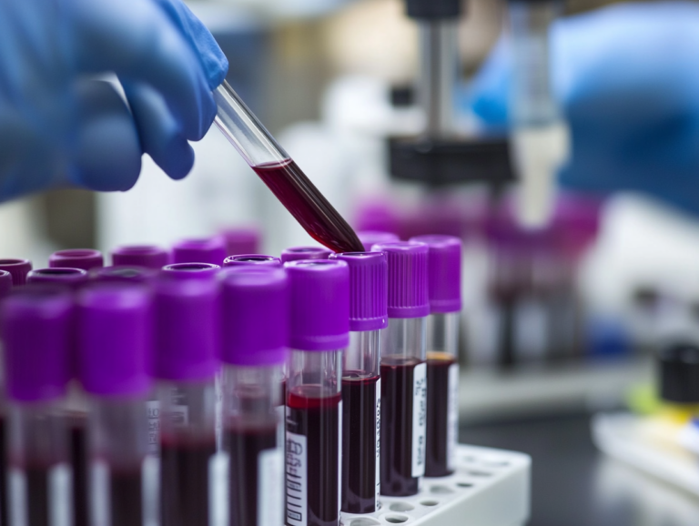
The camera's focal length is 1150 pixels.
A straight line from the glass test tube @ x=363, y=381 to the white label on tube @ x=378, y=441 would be 2.0 centimetres long.
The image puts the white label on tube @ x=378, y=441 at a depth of 34.6 centimetres.
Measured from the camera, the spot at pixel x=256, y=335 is 30.4 centimetres away.
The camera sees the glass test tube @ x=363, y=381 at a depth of 34.1 centimetres.
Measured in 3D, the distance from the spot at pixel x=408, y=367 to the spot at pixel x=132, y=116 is 11.4 centimetres.
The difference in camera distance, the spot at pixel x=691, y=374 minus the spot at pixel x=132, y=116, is 14.3 centimetres.
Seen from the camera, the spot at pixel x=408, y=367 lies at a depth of 35.6 centimetres.
